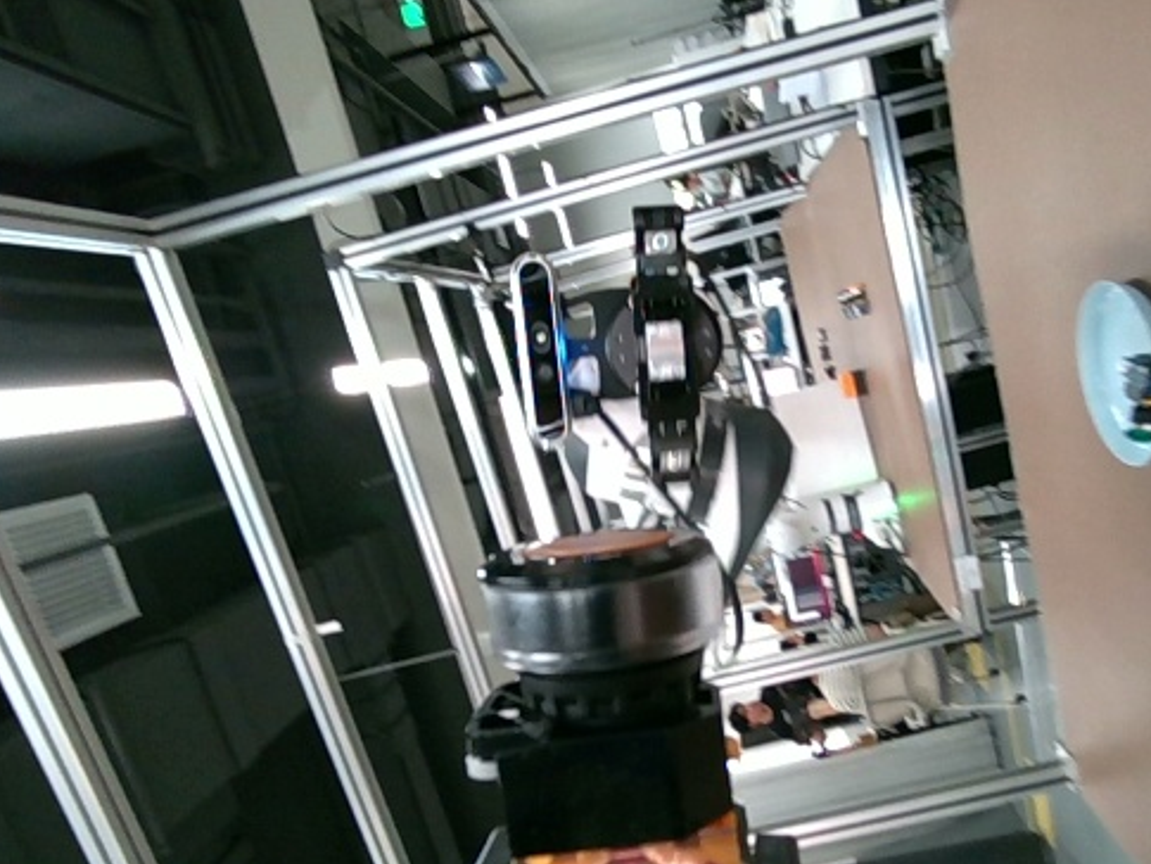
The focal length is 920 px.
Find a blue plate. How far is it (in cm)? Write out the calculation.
Pixel: (1123, 345)
Opposite edges: (1115, 283), (1139, 466)
Apparent size = √((1139 - 1115)² + (466 - 283)²) = 185 px
Real size ≈ 17.5 cm
Depth = focal length · real size / apparent size = 920 · 17.5 / 185 = 87.0 cm
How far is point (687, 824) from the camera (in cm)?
13.2
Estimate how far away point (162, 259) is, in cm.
131.4
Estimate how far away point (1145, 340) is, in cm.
80.7
